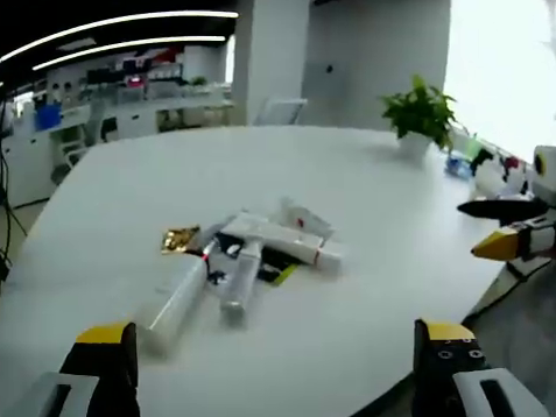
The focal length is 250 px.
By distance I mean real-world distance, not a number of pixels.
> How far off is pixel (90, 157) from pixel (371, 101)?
2792 millimetres
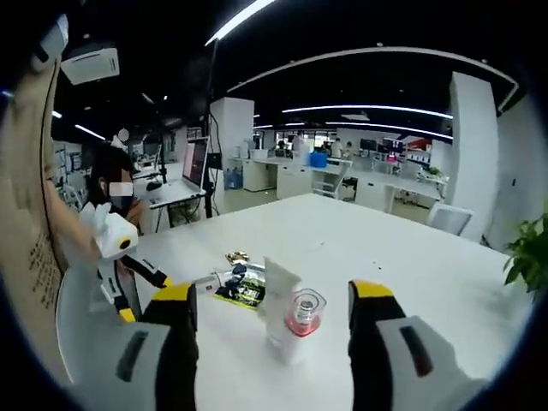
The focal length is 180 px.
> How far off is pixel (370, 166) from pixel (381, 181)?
1951 millimetres
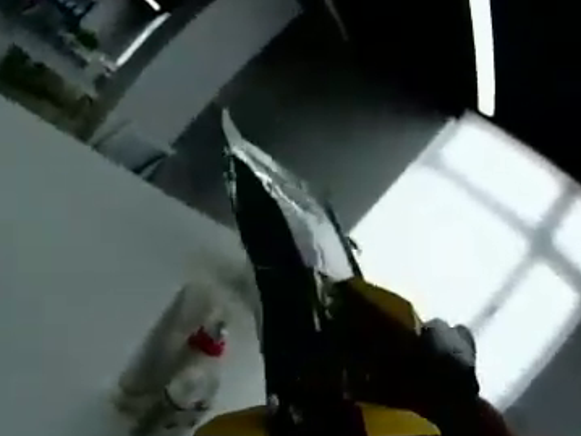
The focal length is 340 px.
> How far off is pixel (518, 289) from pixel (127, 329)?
2376 millimetres
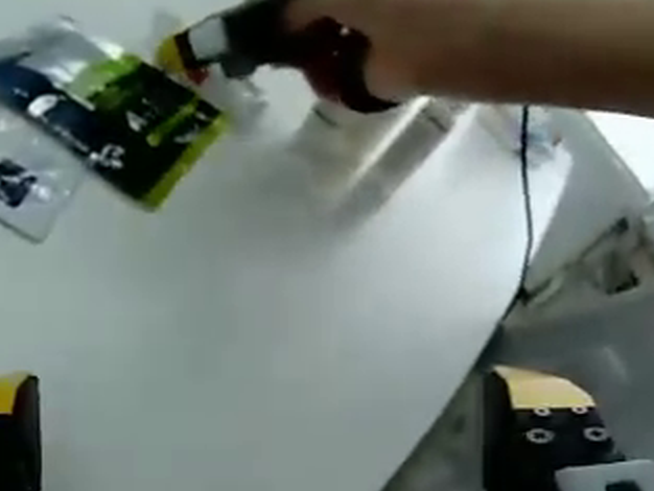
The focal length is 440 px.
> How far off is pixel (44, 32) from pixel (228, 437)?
289 millimetres
